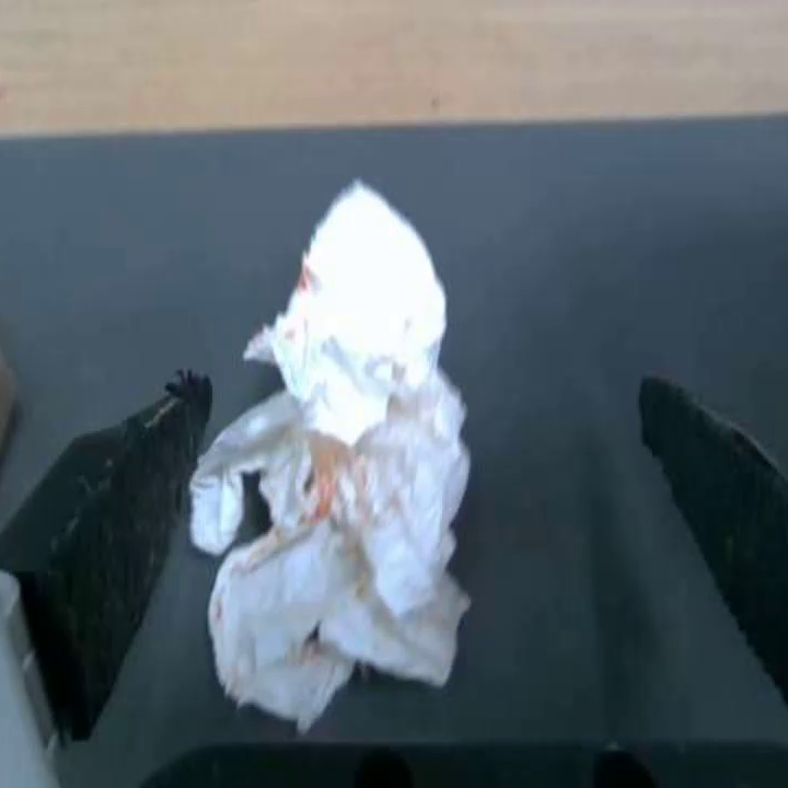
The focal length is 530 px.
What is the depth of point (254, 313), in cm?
15.8
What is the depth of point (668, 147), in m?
0.227
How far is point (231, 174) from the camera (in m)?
0.191
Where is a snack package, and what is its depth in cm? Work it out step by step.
Pixel: (358, 455)
Edges: (201, 459), (468, 453)
Apparent size = sqrt((468 - 201)^2 + (459 - 453)^2) = 267 px
Physical size ≈ 5.8 cm
Depth = focal length * physical size / apparent size = 530 * 5.8 / 267 = 11.5 cm
